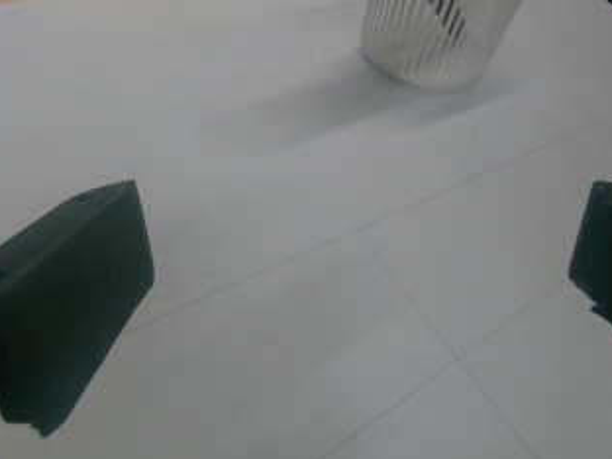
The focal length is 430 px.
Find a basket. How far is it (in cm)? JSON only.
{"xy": [434, 36], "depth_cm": 31.9}
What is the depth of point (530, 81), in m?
0.406
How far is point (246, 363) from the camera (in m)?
0.197
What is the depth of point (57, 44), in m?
0.306
